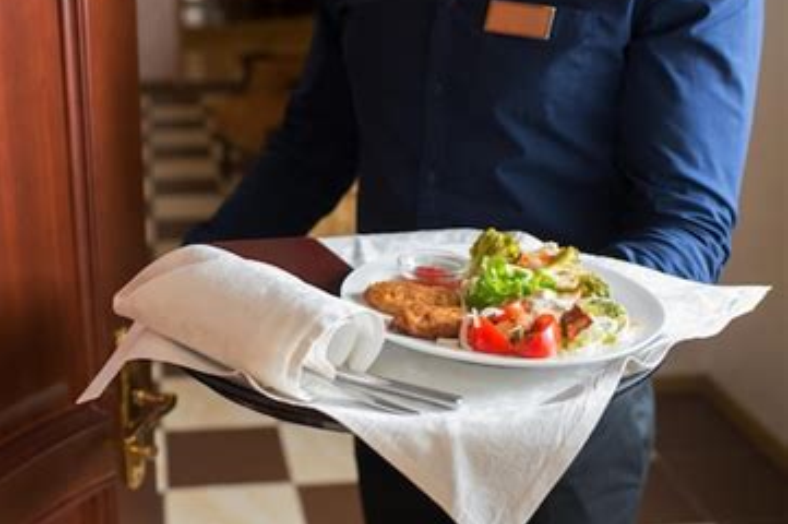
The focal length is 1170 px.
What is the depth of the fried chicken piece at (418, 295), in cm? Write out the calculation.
Endpoints: (363, 299), (457, 292)
Actual size ≈ 6.6 cm
Size in the image = √((457 - 363)² + (299 - 292)²) = 94 px
Distance = focal length × actual size / size in the image = 1170 × 6.6 / 94 = 82.1 cm
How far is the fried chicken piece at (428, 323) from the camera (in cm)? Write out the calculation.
Endpoints: (391, 320), (462, 324)
Actual size ≈ 4.8 cm
Size in the image = √((462 - 391)² + (324 - 320)²) = 71 px
Distance = focal length × actual size / size in the image = 1170 × 4.8 / 71 = 79.1 cm
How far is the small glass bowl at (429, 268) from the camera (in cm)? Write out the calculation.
Endpoints: (399, 268), (467, 268)
Actual size ≈ 5.1 cm
Size in the image = 467 - 399 = 68 px
Distance = focal length × actual size / size in the image = 1170 × 5.1 / 68 = 87.8 cm
